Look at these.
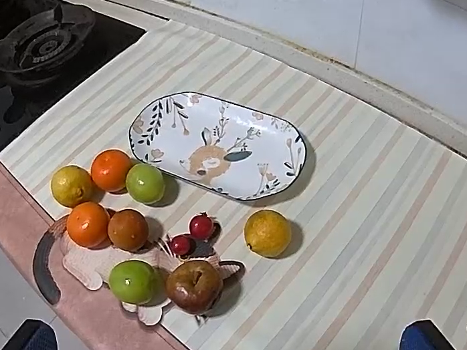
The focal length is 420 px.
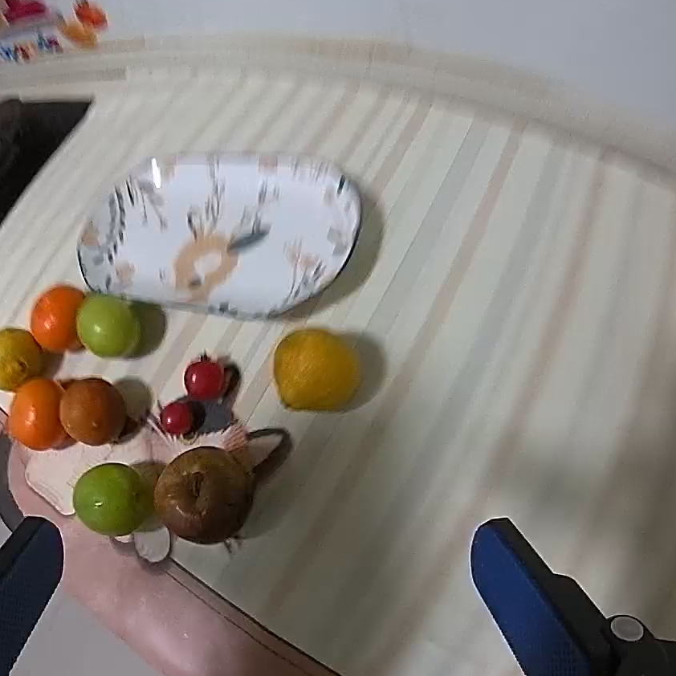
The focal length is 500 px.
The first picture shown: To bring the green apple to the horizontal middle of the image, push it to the right.
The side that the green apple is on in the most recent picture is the left.
